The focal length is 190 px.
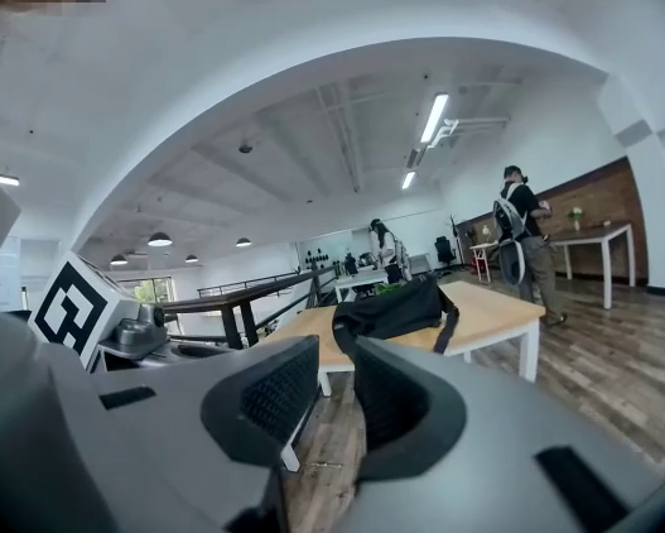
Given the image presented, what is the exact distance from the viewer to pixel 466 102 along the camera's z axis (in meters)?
2.134

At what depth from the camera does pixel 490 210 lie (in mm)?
3372

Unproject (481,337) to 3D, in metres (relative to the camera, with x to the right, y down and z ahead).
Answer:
(0.481, 0.244, 0.517)

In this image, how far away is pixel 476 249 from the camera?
141.00 inches

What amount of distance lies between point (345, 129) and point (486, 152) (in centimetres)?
293.9

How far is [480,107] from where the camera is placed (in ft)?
7.121

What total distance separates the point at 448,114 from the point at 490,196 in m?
1.952

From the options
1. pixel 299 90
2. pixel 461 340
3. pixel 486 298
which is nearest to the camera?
pixel 461 340

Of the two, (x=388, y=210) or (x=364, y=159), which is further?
(x=388, y=210)

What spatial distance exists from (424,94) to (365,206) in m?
3.338

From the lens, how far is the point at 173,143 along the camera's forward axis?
1.018 meters

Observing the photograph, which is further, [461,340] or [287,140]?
[287,140]

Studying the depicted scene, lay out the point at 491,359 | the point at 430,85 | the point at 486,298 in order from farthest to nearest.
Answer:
the point at 430,85, the point at 491,359, the point at 486,298

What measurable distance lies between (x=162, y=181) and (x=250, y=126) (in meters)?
2.504

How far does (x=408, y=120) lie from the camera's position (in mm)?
2874

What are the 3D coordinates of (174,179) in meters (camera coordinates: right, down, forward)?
(-3.649, -1.892, 3.342)

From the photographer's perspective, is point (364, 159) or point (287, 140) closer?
point (287, 140)

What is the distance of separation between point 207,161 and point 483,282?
19.995 ft

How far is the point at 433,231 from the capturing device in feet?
16.496

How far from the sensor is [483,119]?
1.977 metres

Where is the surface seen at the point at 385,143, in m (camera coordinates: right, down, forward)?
(1.208, -2.749, 3.672)

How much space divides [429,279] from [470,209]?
489.4 cm

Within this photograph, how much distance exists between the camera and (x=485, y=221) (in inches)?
143.96
